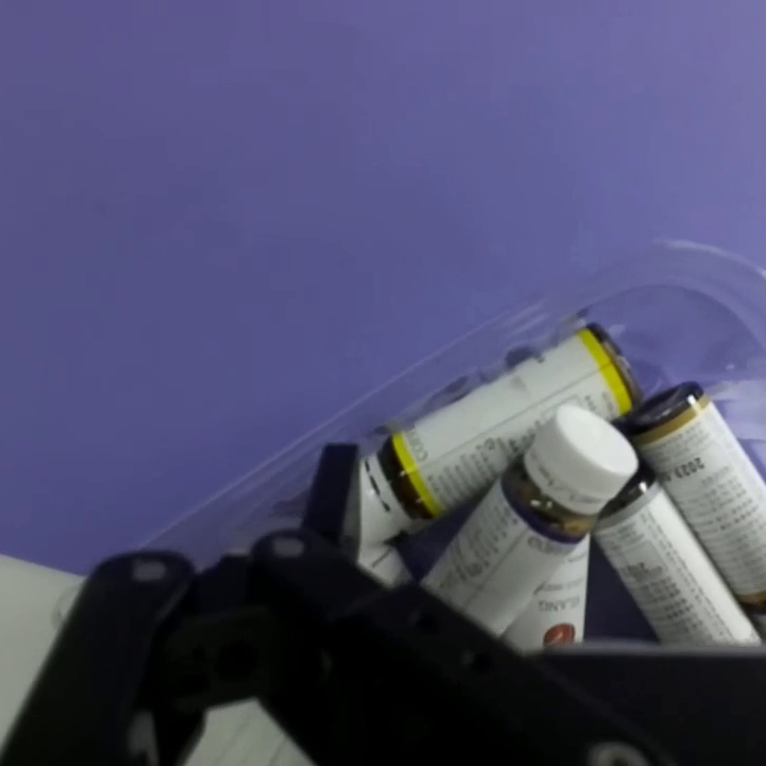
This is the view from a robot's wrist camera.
<question>Any idea how wide the white cap at (581, 455) is in cm? Round it. Digits only.</question>
<answer>2</answer>
<question>Camera distance of the white vial at (534, 517) in cm? Round it. Digits only.</question>
<answer>18</answer>
<question>what is distance of the white cap at (581, 455) to the camera
(Unit: cm) Round it. Digits only.</question>
<answer>17</answer>
<question>how far apart the white cap at (581, 455) and the white vial at (534, 517)
(Unit: cm) Round it. Digits only.</question>
<answer>2</answer>
